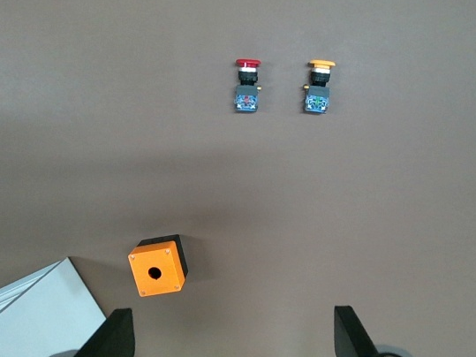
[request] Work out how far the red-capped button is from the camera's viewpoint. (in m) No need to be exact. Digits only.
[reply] 0.51
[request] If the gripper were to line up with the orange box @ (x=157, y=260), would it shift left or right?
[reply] left
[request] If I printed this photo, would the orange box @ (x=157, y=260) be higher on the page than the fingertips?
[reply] yes
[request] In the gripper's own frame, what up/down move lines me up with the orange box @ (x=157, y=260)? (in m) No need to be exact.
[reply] down: 0.10
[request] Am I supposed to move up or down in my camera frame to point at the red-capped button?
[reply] up
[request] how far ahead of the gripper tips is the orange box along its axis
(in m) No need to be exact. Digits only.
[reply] 0.38
